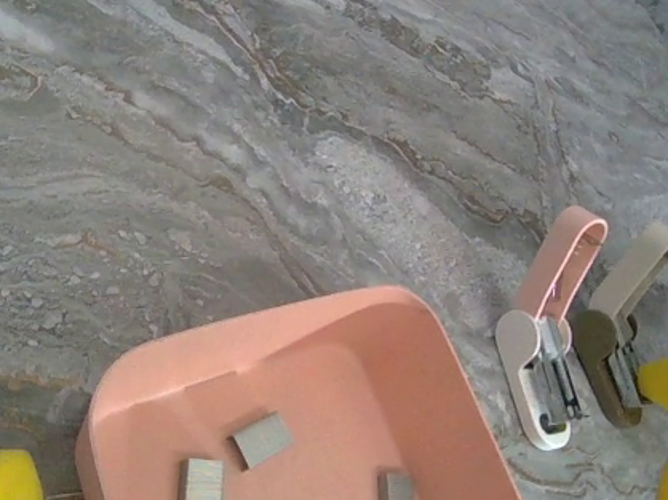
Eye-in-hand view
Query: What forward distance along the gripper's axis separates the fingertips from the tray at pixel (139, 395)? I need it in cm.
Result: 8.8cm.
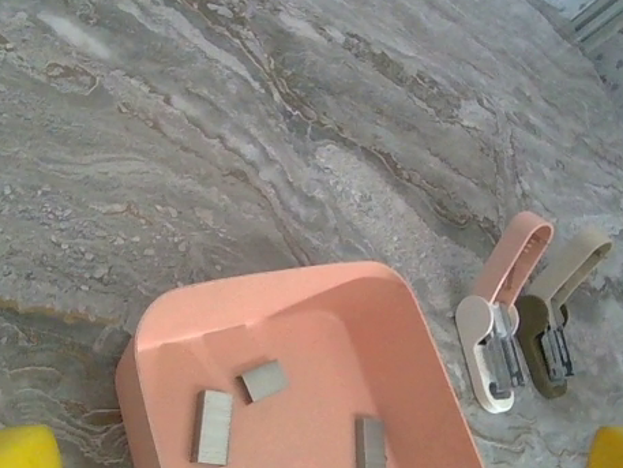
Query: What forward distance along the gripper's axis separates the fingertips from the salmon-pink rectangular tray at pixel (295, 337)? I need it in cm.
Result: 13.7cm.
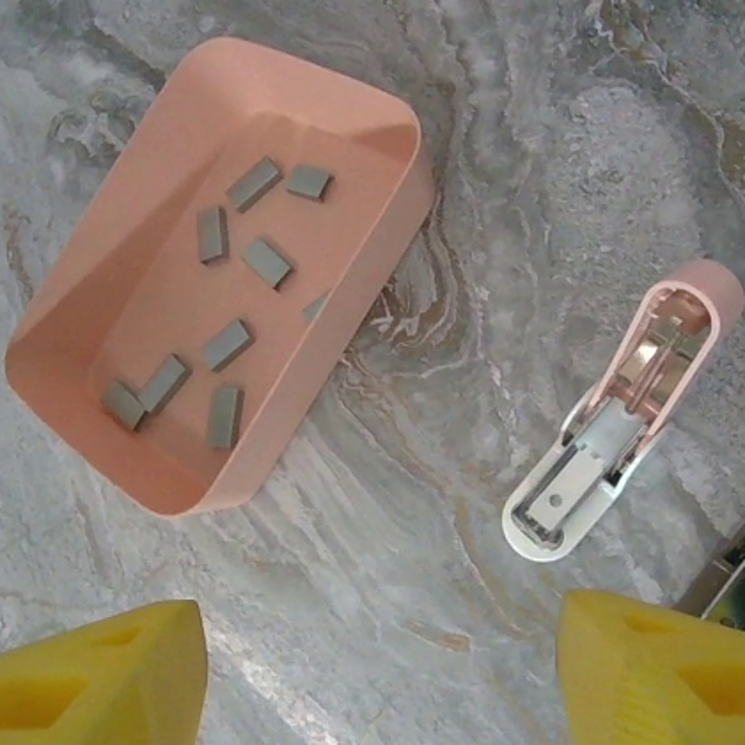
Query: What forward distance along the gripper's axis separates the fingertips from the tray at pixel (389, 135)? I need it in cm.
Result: 23.1cm.
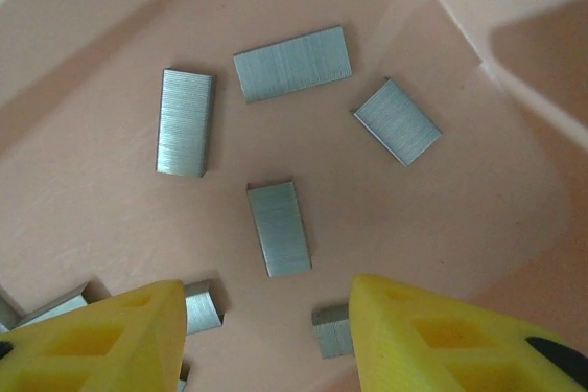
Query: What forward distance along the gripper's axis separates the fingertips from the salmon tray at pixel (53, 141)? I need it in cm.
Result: 3.0cm.
